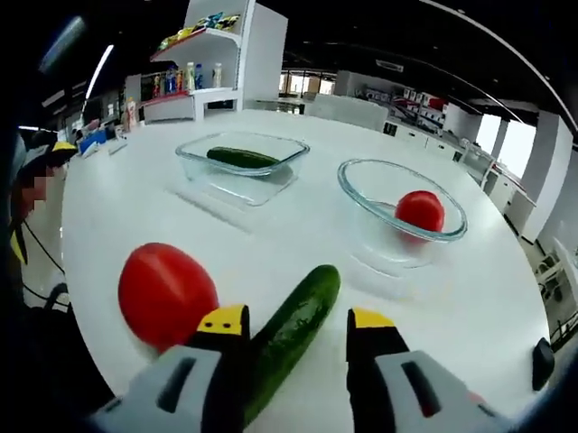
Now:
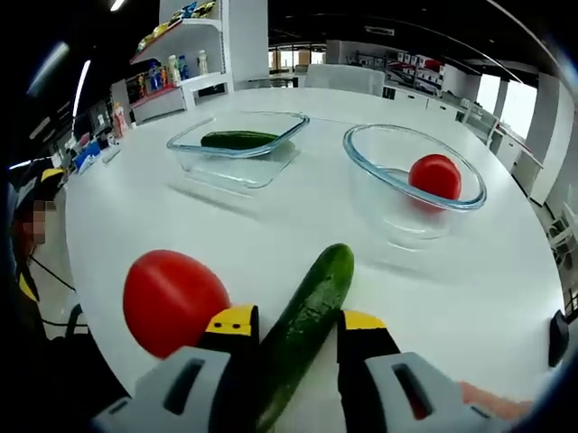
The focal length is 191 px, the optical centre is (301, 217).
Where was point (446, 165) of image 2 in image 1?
[431, 201]
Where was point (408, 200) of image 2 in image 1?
[393, 231]
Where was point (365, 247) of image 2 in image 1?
[347, 270]
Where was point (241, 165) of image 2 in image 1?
[241, 182]
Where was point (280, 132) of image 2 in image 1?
[281, 157]
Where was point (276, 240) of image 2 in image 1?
[266, 254]
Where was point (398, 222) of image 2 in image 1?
[381, 250]
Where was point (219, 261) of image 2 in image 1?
[211, 265]
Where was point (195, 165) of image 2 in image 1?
[199, 175]
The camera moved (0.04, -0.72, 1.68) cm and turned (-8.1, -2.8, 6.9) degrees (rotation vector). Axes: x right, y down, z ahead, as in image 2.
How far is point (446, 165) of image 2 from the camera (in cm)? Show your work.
In image 1: (431, 201)
Lens distortion: too large to triangulate
Depth ≈ 15.5 cm
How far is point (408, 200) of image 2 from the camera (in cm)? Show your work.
In image 1: (393, 231)
Lens distortion: too large to triangulate
Depth ≈ 20.5 cm
